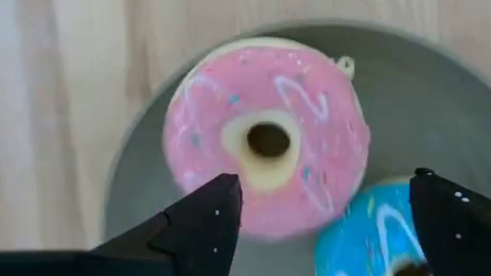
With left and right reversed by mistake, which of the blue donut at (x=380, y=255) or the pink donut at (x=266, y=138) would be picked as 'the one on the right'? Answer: The pink donut
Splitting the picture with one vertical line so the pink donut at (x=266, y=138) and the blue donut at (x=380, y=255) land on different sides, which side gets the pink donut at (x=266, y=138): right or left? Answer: Left
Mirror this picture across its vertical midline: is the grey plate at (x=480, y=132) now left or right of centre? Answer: Left
